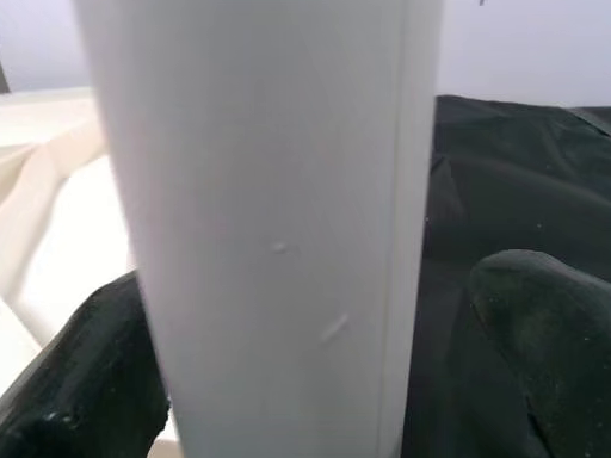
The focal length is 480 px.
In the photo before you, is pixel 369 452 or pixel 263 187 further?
pixel 369 452

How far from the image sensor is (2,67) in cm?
58.3

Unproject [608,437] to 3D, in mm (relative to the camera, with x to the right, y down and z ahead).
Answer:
(40, 27, 64)

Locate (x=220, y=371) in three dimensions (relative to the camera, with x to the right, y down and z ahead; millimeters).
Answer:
(-12, 19, 66)

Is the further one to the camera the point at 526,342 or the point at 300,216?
the point at 526,342

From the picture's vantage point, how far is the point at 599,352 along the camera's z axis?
6.6 cm

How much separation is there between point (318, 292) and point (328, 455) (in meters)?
0.029

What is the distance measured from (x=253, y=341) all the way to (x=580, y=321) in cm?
4.7

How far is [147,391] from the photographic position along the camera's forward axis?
0.070 m

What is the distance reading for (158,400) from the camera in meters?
0.072

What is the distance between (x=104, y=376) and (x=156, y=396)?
1.2cm

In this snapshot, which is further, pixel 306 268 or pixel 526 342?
pixel 526 342

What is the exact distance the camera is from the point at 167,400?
75 mm

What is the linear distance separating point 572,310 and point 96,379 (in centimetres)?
6.7

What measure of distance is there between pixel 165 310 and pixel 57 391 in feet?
0.052

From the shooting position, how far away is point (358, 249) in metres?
0.062

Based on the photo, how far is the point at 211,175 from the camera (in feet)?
0.185

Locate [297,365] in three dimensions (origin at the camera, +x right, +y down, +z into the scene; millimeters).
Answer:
(-1, 18, 65)

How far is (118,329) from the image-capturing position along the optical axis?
0.068 m

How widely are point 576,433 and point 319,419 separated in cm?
3.7

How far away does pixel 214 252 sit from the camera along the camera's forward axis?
5.9 cm
